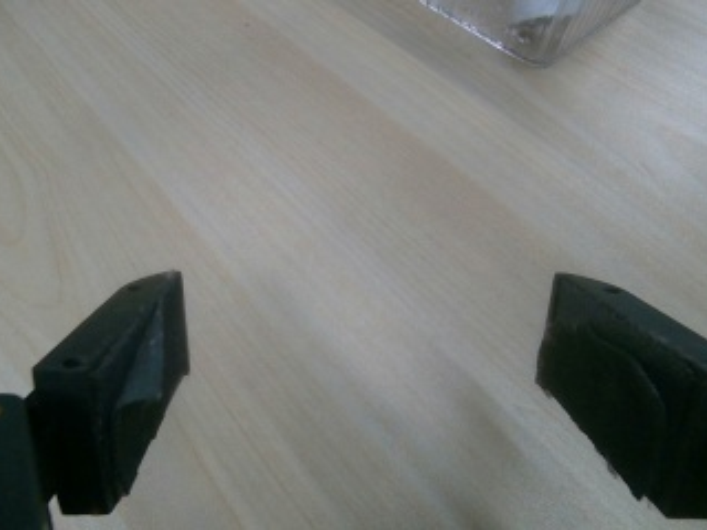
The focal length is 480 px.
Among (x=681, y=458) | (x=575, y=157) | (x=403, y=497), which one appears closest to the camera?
(x=681, y=458)

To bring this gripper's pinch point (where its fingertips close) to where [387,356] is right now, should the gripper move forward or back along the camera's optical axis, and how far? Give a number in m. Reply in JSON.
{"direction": "forward", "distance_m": 0.021}

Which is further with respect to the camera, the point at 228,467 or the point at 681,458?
the point at 228,467

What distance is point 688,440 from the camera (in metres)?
0.07

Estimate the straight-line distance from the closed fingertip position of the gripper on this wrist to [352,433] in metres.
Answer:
0.04

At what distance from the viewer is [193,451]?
4.72 inches

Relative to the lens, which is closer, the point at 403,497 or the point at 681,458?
the point at 681,458

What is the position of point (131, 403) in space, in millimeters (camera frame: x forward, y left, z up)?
(69, 33, -21)

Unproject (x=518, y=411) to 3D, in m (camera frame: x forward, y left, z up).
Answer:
(0.127, -0.042, -0.038)

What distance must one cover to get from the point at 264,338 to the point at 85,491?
7.3cm

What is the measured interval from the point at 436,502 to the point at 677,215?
11.7 centimetres

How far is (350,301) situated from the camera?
0.14 metres

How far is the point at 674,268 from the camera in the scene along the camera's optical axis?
14.8 cm

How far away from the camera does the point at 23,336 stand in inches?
5.25

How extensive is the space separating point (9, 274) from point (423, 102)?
5.99 inches

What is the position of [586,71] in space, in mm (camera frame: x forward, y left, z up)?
(188, -88, 74)

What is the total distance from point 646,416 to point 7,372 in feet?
0.50

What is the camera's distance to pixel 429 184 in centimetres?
16.2

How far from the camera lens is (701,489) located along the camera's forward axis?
70mm

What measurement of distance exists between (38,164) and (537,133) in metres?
0.18

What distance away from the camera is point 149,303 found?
0.257 feet

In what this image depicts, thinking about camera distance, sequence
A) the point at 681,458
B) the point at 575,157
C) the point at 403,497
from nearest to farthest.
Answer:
the point at 681,458, the point at 403,497, the point at 575,157

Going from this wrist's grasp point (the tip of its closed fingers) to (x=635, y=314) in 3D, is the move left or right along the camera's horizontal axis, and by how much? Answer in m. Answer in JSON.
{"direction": "right", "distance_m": 0.044}

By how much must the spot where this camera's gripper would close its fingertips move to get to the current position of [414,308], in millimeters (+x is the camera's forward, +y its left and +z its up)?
(28, -17, -6)

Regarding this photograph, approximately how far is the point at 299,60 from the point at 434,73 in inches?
2.10

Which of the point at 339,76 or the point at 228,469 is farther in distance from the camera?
the point at 339,76

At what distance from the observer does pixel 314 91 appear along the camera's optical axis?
182mm
